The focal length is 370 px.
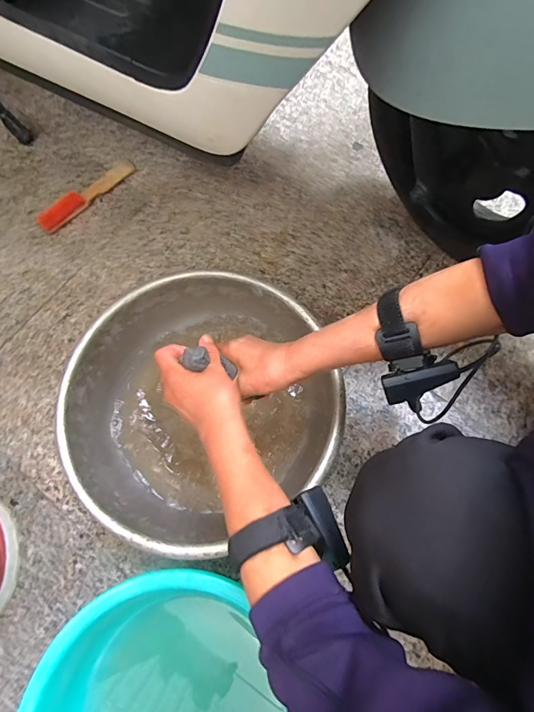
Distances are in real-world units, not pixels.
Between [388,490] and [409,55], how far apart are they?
36.9 centimetres

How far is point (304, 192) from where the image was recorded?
0.723m

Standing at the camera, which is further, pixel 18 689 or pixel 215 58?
pixel 18 689

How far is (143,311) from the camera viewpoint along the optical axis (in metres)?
0.557

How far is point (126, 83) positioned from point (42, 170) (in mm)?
448

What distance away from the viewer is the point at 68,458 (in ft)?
1.534

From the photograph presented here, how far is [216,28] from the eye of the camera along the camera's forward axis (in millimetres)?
309

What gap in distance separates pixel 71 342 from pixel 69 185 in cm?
32.7

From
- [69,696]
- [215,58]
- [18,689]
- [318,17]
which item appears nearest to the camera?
[318,17]

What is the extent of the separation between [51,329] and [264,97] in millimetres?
517

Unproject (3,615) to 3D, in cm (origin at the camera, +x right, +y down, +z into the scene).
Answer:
(-37.2, 36.7, 52.9)

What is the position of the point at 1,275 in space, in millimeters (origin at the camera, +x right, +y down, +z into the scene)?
(-487, -148, 687)

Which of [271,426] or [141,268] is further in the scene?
[141,268]

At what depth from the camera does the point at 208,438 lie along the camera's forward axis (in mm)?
354

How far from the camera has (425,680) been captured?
0.633 feet

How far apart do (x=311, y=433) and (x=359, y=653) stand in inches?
13.45

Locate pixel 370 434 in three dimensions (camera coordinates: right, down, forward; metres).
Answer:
(0.163, 0.123, 0.589)

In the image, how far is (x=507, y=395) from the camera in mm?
599

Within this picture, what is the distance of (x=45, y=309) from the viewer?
0.668 meters

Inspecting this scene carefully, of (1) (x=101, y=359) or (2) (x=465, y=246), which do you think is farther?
(2) (x=465, y=246)

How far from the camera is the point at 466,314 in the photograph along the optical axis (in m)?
0.301

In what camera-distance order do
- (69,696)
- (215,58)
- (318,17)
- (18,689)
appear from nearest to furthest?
(318,17) < (215,58) < (69,696) < (18,689)

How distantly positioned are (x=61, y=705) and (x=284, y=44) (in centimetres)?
73.0
